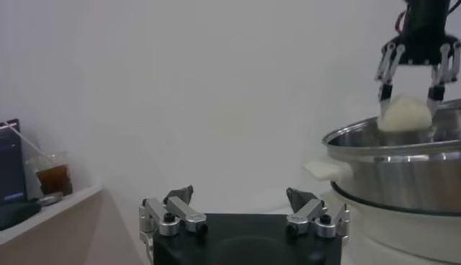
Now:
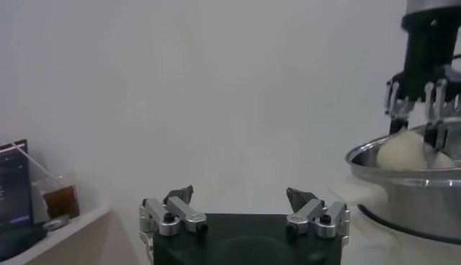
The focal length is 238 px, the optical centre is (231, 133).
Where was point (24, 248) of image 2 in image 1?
[19, 221]
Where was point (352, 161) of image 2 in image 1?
[329, 143]
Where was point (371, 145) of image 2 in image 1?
[348, 130]
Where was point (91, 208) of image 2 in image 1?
[84, 186]
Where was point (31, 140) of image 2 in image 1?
[23, 120]
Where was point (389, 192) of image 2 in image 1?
[354, 169]
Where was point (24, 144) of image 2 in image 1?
[16, 123]
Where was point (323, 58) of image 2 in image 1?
[311, 44]
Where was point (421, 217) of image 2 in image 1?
[382, 191]
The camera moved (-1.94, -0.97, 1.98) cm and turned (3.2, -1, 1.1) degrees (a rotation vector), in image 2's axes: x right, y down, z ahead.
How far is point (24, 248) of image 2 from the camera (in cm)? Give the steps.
In image 1: (19, 221)
Lens distortion: small
With the camera's turn undone = (19, 221) rotated by (-3.2, 1, -1.1) degrees = (23, 239)
Shift in y = 239 − 248 = -9 px, too small to triangulate
Depth by eye ≈ 45.5 cm
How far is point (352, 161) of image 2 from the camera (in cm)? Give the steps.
In image 1: (329, 143)
Lens distortion: small
With the camera's turn undone = (329, 143) rotated by (-3.2, 1, -1.1) degrees = (335, 155)
Shift in x = 335 − 352 = -17 px
Pixels from centre = 335 − 231 = 104 px
Depth = (focal length × move right − pixels from centre × move ahead) / shift = (238 × (-1.94) − 104 × 1.98) / (-17) = (-461.72 − 205.92) / (-17) = -667.64 / (-17) = 39.3 cm
